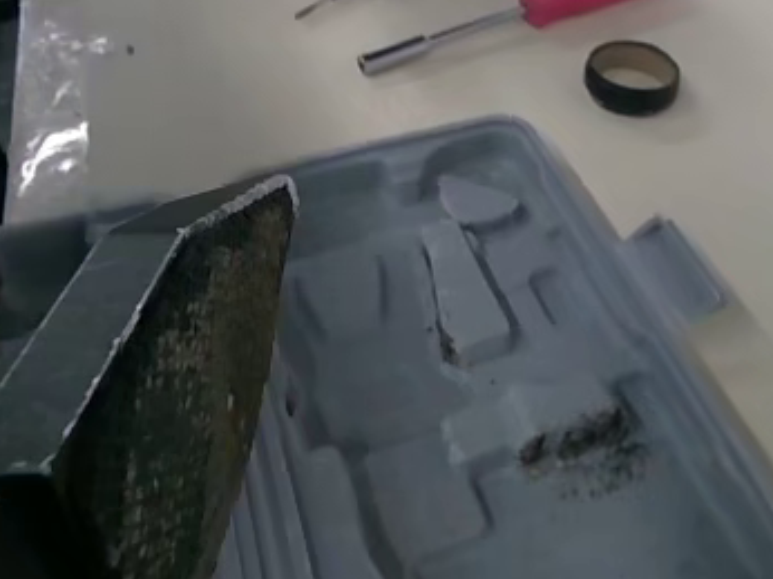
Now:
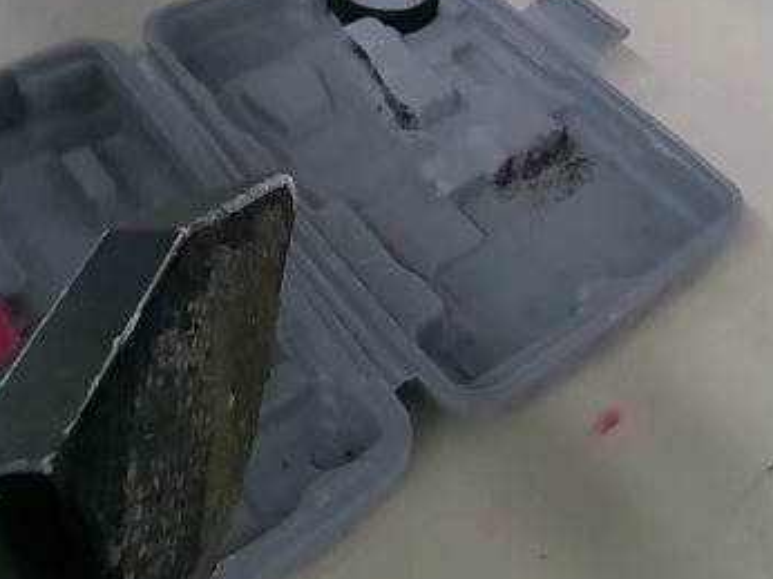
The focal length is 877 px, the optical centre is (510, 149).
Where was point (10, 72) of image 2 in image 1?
[83, 217]
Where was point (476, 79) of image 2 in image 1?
[548, 313]
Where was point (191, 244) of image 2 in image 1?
on the gripper
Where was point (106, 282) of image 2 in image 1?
on the gripper
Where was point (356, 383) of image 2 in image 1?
out of view
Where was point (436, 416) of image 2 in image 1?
out of view
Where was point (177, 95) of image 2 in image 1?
hidden
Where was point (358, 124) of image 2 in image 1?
[399, 344]
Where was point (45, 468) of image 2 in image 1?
on the gripper
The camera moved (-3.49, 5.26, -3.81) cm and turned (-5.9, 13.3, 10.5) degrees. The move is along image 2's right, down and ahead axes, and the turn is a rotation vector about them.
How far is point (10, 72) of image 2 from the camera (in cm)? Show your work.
Same point in image 1: (83, 217)
Lens distortion: small
Without the rotation = (83, 217) rotated by (5.9, -13.3, -10.5) degrees = (-185, 239)
Shift in x = -185 - 10 = -195 px
Pixels from centre = -185 - 510 = -695 px
Depth = (focal length · move right - pixels from centre · move ahead) / shift = (877 · (-3.49) - (-695) · (-3.81)) / (-195) = (-3060.73 - 2647.95) / (-195) = -5708.68 / (-195) = 29.3 cm
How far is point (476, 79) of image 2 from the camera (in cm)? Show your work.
Same point in image 1: (548, 313)
Lens distortion: small
Without the rotation = (548, 313) rotated by (5.9, -13.3, -10.5) degrees = (366, 232)
Shift in y = 232 - 79 = 153 px
Pixels from centre = 232 - 149 = 83 px
Depth = (focal length · move down - pixels from centre · move ahead) / shift = (877 · 5.26 - 83 · (-3.81)) / 153 = (4613.02 - (-316.23)) / 153 = 4929.25 / 153 = 32.2 cm
